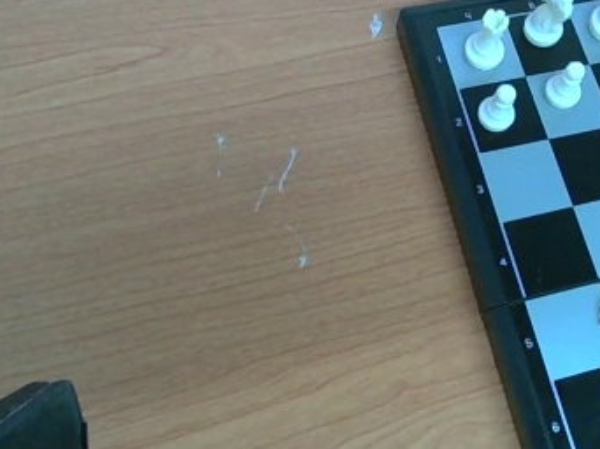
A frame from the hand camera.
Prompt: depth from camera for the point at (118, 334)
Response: Its depth is about 11.0in.

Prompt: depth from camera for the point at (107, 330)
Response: Its depth is about 11.0in.

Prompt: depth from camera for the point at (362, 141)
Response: Its depth is about 11.9in.

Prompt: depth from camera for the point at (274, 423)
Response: Its depth is about 10.5in.

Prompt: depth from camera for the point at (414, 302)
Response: Its depth is about 11.0in.

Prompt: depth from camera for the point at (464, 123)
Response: Its depth is about 11.2in.

